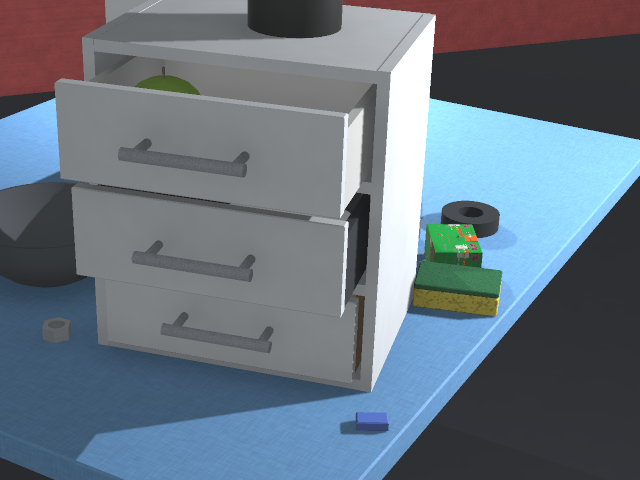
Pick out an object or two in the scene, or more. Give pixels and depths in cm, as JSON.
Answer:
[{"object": "box", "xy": [452, 245], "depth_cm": 130.2}]

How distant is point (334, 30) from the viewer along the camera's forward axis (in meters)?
1.067

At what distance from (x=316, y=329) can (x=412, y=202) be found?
0.184 m

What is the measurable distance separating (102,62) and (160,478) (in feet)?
1.220

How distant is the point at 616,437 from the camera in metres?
2.459

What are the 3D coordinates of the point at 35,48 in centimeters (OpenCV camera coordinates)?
(-105.1, -70.7, 431.7)

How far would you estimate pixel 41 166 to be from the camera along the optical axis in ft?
5.178

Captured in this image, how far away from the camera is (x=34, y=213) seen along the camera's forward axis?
134.5 cm

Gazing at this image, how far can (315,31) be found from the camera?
41.40 inches

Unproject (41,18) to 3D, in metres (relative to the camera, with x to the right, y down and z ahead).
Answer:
(-1.020, -0.812, 4.281)

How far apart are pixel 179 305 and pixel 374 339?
0.613 feet

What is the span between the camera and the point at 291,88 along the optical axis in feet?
3.691

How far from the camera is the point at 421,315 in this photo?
1.235 meters

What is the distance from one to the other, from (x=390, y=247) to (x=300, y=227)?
0.143 metres

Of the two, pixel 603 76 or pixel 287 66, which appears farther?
pixel 603 76

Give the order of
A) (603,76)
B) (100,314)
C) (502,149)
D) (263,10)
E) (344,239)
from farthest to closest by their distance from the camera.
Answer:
(603,76)
(502,149)
(100,314)
(263,10)
(344,239)

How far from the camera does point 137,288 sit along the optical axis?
43.52 inches

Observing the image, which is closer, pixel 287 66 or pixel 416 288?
pixel 287 66
